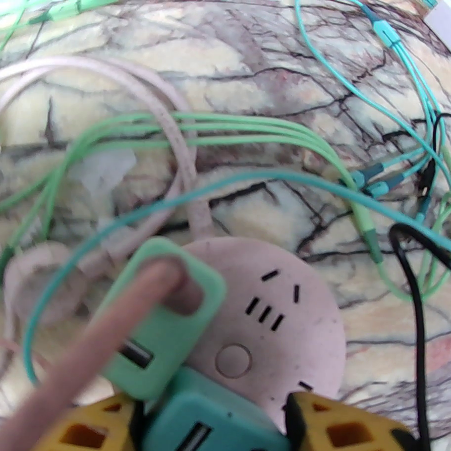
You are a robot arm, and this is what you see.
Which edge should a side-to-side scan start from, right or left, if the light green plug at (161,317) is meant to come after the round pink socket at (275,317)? right
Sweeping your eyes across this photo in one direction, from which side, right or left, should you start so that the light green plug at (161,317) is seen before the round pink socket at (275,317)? left
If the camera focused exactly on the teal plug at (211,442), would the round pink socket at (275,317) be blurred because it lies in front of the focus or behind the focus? behind the focus
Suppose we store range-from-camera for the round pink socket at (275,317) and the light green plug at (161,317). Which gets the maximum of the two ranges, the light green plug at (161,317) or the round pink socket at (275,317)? the round pink socket
